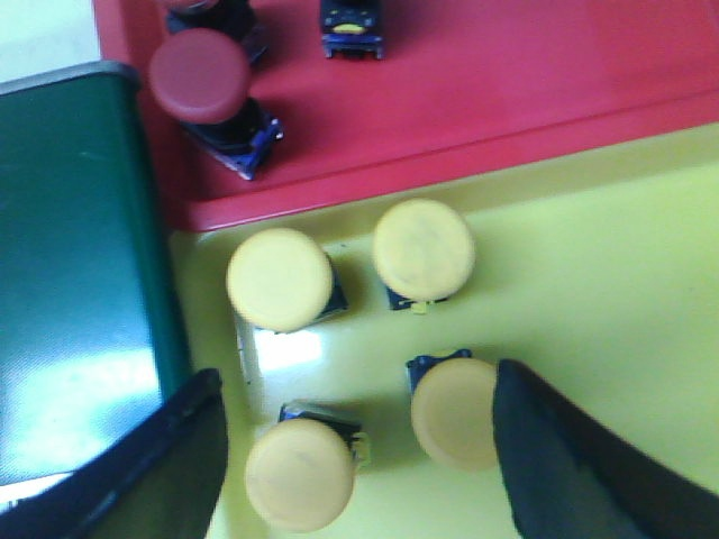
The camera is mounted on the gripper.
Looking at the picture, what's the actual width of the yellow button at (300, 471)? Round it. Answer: about 4 cm
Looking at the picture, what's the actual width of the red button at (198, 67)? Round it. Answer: about 4 cm
